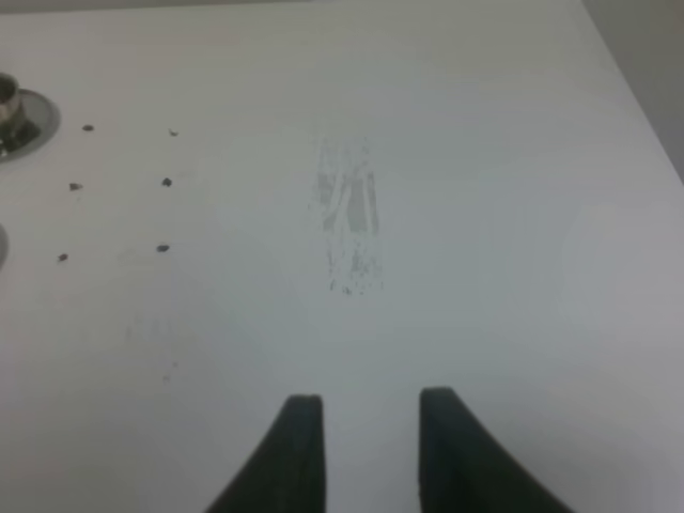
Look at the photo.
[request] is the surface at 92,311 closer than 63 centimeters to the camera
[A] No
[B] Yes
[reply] [B]
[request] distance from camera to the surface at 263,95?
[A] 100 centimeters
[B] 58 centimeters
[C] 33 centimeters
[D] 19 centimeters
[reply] [B]
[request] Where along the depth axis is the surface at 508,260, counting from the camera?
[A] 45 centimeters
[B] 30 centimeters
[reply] [A]
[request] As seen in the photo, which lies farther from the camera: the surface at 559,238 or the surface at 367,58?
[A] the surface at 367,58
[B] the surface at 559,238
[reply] [A]
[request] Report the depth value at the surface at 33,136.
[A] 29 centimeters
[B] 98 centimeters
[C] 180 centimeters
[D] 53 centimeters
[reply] [D]
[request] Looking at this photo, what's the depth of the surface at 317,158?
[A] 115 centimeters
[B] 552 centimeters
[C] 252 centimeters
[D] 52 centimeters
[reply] [D]
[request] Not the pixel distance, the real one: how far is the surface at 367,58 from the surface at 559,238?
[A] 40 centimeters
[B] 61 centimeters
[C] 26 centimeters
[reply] [C]
